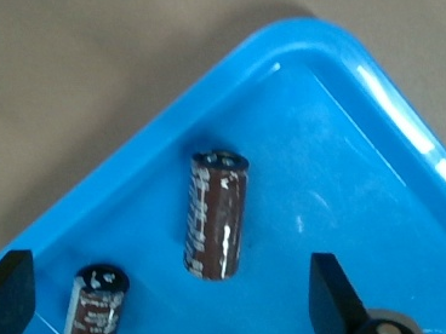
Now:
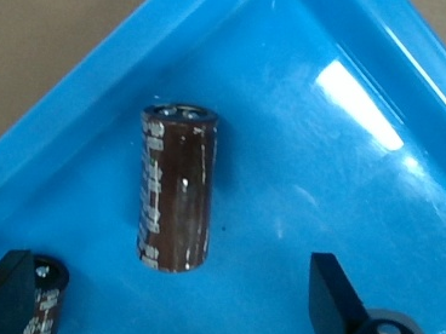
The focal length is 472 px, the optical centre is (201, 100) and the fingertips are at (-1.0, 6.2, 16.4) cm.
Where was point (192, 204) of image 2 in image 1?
[229, 230]
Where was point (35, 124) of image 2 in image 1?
[113, 169]
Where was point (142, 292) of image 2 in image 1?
[187, 295]
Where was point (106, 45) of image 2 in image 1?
[166, 113]
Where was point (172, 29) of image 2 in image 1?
[217, 102]
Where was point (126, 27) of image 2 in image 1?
[182, 100]
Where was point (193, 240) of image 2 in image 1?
[228, 256]
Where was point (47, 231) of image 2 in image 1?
[113, 247]
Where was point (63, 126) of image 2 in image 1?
[134, 171]
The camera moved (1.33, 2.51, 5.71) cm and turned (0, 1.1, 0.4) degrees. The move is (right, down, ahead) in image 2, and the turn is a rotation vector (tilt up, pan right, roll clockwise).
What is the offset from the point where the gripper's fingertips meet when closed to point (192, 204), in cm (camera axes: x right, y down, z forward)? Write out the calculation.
Same point in image 1: (229, 230)
Lens distortion: small
With the camera's turn undone = (229, 230) rotated by (0, -1.1, -0.4) degrees = (221, 230)
Disparity in x = 221 - 192 = 29 px
Pixels from centre = 221 - 201 = 20 px
Depth = (focal length * move right - pixels from centre * move ahead) / disparity = (472 * 1.33 - 20 * 5.71) / 29 = (627.76 - 114.2) / 29 = 513.56 / 29 = 17.7 cm
Right of the camera = (x - centre x) * depth / focal length = (192 - 201) * 17.7 / 472 = -0.3 cm
Down from the camera = (y - centre y) * depth / focal length = (204 - 100) * 17.7 / 472 = 3.9 cm
From the fingertips = (right, down, depth) - fingertips = (-0.3, 3.9, 17.7) - (-1.0, 6.2, 16.4) = (0.7, -2.3, 1.3) cm
Between the fingers? no
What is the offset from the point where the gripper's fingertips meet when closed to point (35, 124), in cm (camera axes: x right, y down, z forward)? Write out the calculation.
Same point in image 1: (113, 169)
Lens distortion: small
With the camera's turn undone = (113, 169) rotated by (0, -1.1, -0.4) degrees = (104, 170)
Disparity in x = 104 - 35 = 69 px
Pixels from centre = 104 - 201 = -97 px
Depth = (focal length * move right - pixels from centre * move ahead) / disparity = (472 * 1.33 - (-97) * 5.71) / 69 = (627.76 - (-553.87)) / 69 = 1181.63 / 69 = 17.1 cm
Right of the camera = (x - centre x) * depth / focal length = (35 - 201) * 17.1 / 472 = -6.0 cm
Down from the camera = (y - centre y) * depth / focal length = (124 - 100) * 17.1 / 472 = 0.9 cm
From the fingertips = (right, down, depth) - fingertips = (-6.0, 0.9, 17.1) - (-1.0, 6.2, 16.4) = (-5.0, -5.3, 0.7) cm
Between the fingers? no
